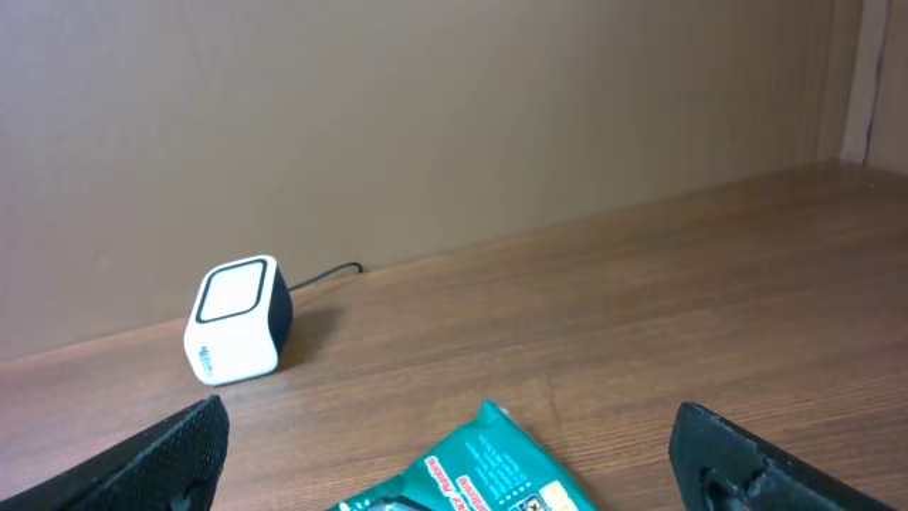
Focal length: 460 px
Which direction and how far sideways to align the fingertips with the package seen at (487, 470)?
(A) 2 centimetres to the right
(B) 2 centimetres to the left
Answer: (A)
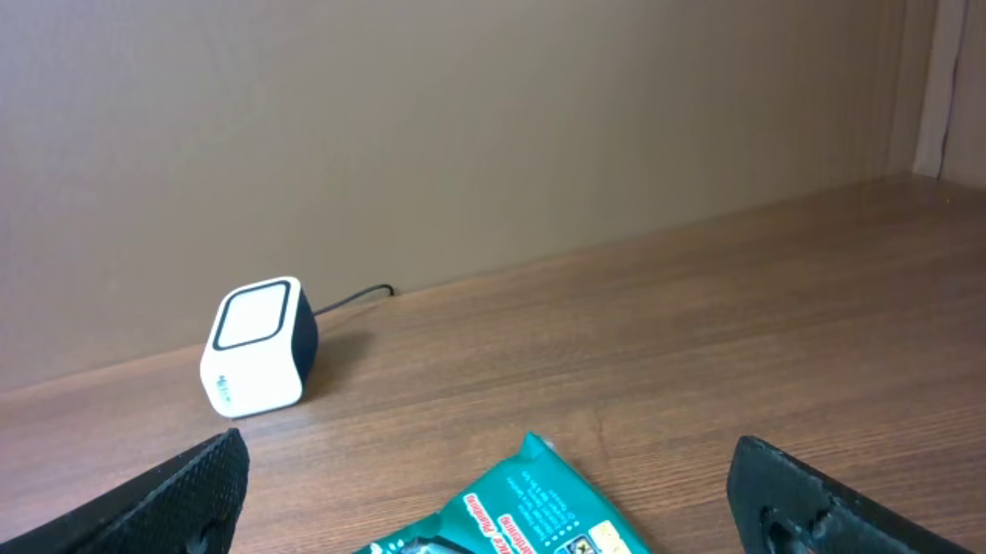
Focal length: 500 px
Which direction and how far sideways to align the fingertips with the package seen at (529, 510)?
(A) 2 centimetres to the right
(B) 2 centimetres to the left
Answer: (A)
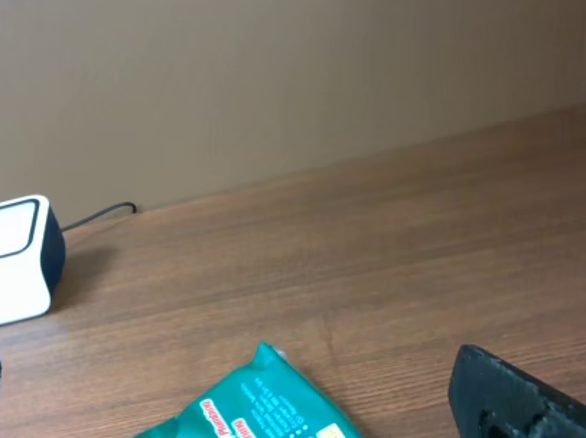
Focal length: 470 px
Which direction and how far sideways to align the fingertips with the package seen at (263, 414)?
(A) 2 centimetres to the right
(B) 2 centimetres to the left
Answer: (A)
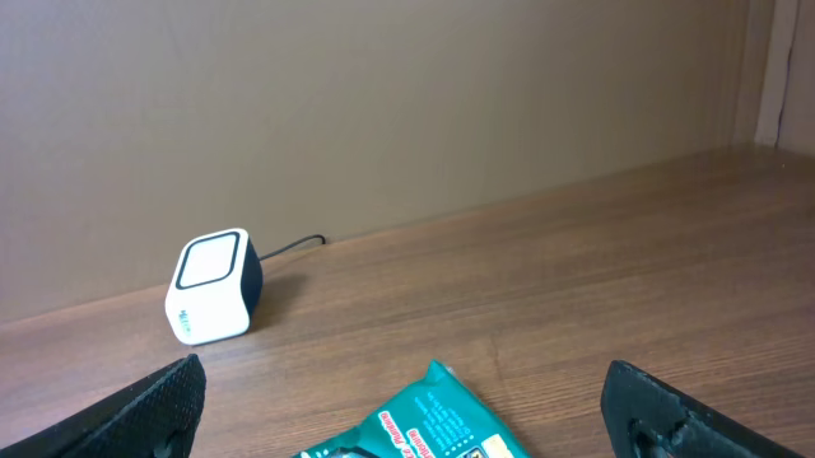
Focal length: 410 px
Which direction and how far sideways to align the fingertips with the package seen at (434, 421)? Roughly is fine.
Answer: 2 centimetres to the right
